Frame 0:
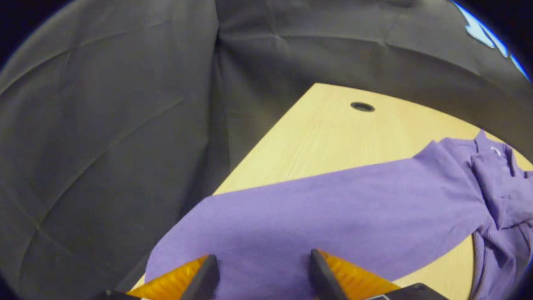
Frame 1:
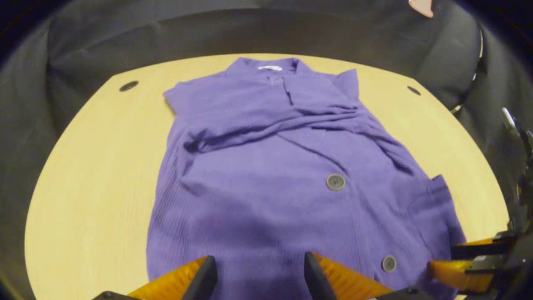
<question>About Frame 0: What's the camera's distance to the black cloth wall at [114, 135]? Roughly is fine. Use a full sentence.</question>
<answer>As far as I can tell, the black cloth wall at [114, 135] is 0.43 m from the camera.</answer>
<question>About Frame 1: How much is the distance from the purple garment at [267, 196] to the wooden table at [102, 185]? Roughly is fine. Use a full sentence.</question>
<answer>The distance of the purple garment at [267, 196] from the wooden table at [102, 185] is about 0.23 m.</answer>
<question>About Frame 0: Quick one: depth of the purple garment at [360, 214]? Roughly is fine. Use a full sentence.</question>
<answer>The distance between the lens and the purple garment at [360, 214] is 0.16 m.</answer>
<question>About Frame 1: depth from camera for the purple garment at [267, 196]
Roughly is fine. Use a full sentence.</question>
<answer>The purple garment at [267, 196] appears at a camera distance of 0.20 m.</answer>
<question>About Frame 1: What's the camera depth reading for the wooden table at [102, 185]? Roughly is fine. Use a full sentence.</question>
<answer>The depth of the wooden table at [102, 185] is 0.20 m.</answer>
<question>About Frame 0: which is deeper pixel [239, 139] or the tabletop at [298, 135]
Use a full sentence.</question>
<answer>Of the two, pixel [239, 139] and the tabletop at [298, 135], the farther is pixel [239, 139].</answer>
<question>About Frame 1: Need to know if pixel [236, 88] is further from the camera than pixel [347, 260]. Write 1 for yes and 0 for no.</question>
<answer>1</answer>
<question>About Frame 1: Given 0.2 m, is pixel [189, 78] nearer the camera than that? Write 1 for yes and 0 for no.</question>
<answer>0</answer>
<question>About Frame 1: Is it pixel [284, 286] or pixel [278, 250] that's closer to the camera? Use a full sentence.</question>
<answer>Comparing how far pixel [284, 286] and pixel [278, 250] are from the camera, the nearer is pixel [284, 286].</answer>
